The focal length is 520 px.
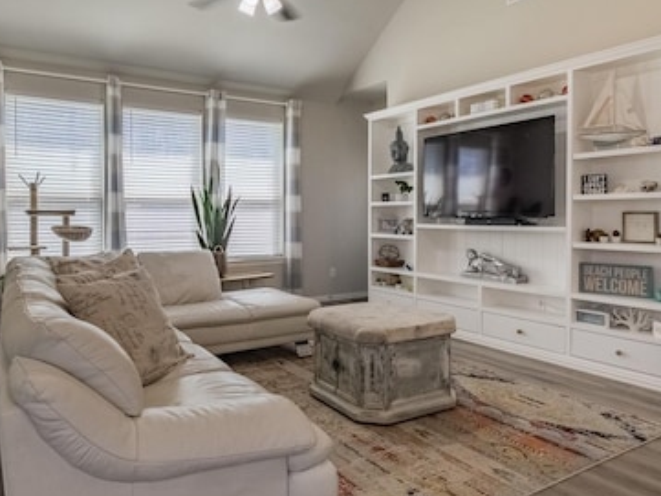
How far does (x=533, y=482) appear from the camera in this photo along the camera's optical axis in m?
2.20

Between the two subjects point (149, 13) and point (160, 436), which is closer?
point (160, 436)

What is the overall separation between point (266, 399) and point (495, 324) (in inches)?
127

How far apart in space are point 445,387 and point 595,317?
1497mm

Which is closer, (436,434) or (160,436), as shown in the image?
(160,436)

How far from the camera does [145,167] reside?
224 inches

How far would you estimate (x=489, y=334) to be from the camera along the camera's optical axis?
4.44 metres

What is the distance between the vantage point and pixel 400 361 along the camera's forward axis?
283 cm

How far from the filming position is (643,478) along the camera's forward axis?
2238mm

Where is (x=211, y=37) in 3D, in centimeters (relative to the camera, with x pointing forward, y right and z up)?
(532, -123, 216)

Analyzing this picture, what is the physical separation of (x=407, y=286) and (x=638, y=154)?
2.60 m

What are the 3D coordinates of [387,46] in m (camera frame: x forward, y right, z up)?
(5.98, 0.64, 2.31)

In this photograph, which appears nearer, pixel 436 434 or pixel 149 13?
pixel 436 434

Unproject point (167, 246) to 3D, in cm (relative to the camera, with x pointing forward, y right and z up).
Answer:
(587, -185, 2)

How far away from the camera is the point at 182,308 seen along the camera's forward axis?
380 cm

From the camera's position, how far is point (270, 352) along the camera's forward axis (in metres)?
4.25

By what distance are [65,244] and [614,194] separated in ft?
15.6

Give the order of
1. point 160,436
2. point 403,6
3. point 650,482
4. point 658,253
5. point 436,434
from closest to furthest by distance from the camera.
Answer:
point 160,436 < point 650,482 < point 436,434 < point 658,253 < point 403,6

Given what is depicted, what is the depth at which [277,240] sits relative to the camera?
6.64 meters

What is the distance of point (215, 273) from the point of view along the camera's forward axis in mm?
4268

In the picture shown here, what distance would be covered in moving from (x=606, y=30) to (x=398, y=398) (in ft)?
10.5

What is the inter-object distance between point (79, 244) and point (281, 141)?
2.67 metres

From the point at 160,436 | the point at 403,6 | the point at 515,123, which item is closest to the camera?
the point at 160,436
